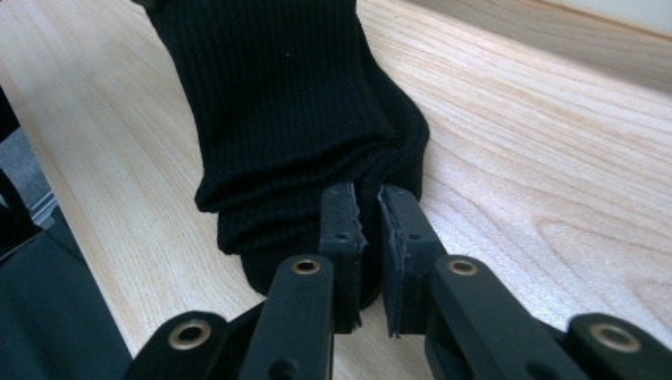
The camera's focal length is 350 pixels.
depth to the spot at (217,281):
13.4 cm
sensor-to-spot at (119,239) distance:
15.8 cm
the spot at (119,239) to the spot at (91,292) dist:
8.6 cm
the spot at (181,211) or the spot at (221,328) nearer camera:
the spot at (221,328)
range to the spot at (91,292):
21.3 cm
